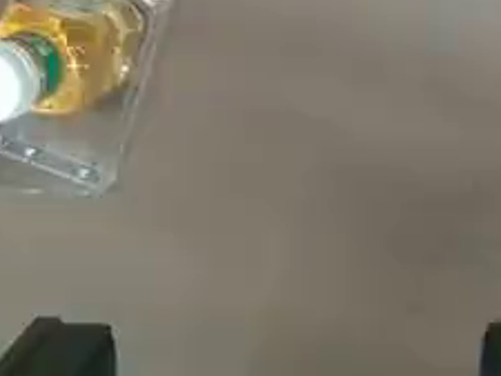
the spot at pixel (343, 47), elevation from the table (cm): 0.0
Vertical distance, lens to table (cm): 57.0
